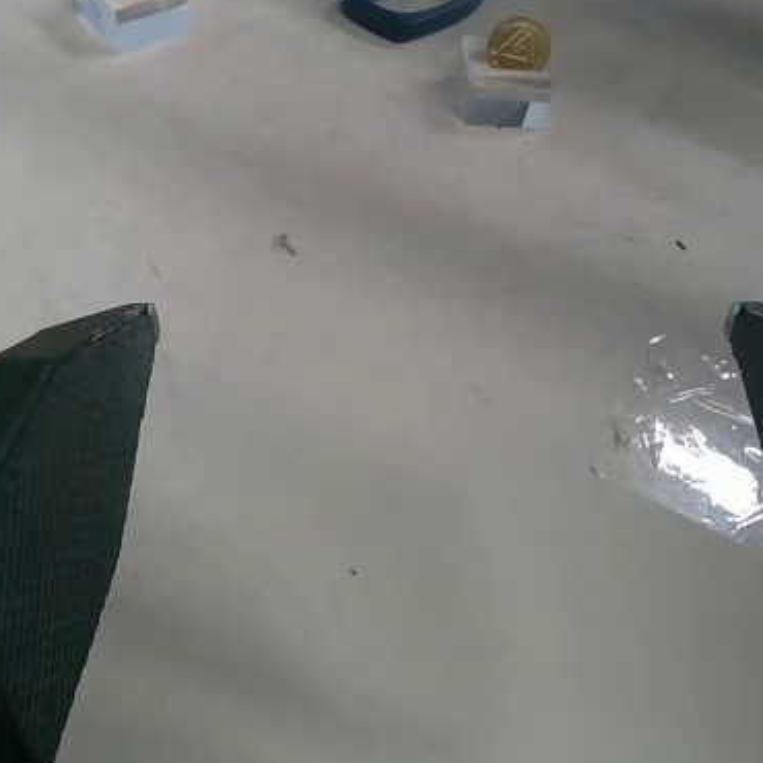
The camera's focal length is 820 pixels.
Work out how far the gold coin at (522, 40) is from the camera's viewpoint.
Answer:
11.5 inches.
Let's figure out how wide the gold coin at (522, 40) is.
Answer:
0.9 inches.
